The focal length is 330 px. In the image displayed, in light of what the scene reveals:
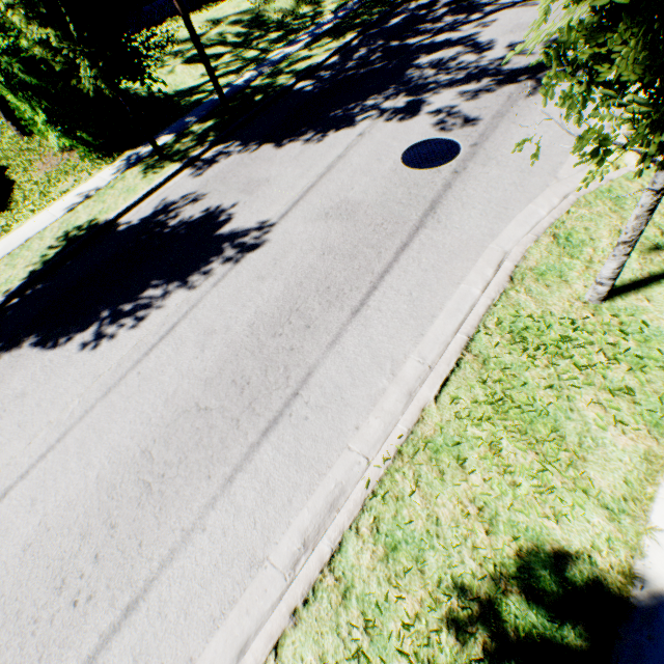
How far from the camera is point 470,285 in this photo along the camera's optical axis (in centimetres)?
457

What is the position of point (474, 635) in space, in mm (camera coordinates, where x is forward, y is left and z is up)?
(2514, -1080, -2298)

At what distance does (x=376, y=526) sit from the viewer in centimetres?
313

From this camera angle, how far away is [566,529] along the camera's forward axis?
2.77 m

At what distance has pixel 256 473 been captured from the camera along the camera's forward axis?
12.6 ft

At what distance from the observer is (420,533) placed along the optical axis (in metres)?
3.01

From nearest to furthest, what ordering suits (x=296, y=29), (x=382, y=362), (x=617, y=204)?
(x=382, y=362)
(x=617, y=204)
(x=296, y=29)

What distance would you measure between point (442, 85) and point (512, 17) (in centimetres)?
403

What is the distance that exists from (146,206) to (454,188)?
745 cm

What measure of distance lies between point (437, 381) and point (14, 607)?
5313 millimetres

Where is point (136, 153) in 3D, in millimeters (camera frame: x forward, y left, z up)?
(10711, 6309, 5774)

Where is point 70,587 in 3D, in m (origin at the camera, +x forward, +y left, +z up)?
(3.63, 2.86, -2.79)

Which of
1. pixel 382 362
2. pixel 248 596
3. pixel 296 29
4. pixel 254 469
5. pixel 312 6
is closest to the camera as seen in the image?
pixel 248 596

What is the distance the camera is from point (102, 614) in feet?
11.1

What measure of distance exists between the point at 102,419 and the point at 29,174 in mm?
12124

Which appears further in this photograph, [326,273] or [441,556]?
[326,273]

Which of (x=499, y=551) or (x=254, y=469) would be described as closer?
(x=499, y=551)

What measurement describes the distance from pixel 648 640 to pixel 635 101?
371cm

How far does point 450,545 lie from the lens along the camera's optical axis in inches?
115

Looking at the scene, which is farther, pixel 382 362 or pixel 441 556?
pixel 382 362

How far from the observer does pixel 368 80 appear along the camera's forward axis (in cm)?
950

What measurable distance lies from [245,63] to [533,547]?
17.7 m

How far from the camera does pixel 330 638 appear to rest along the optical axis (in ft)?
9.05
